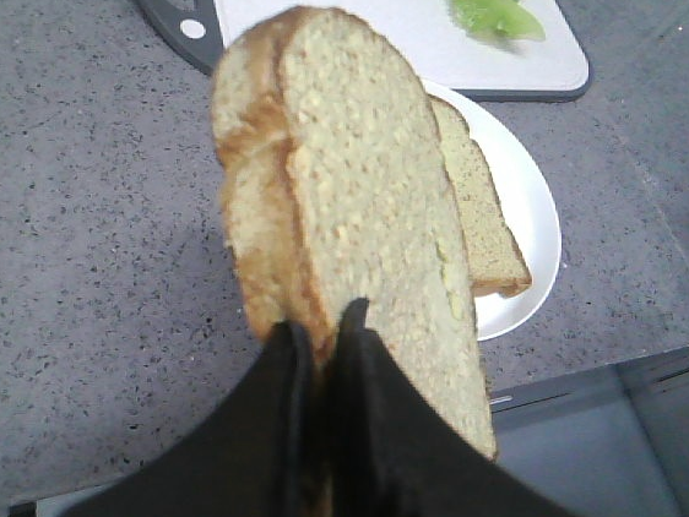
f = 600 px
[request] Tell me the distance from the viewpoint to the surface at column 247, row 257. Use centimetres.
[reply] 12.1 centimeters
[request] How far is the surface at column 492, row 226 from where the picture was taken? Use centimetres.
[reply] 36.3 centimeters
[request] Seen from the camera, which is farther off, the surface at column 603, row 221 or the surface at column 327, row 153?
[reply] the surface at column 603, row 221
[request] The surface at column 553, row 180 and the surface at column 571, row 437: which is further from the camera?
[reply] the surface at column 571, row 437
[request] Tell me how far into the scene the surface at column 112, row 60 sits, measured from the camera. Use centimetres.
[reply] 34.9 centimeters
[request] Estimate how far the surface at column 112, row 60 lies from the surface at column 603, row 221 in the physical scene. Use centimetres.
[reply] 34.1 centimeters
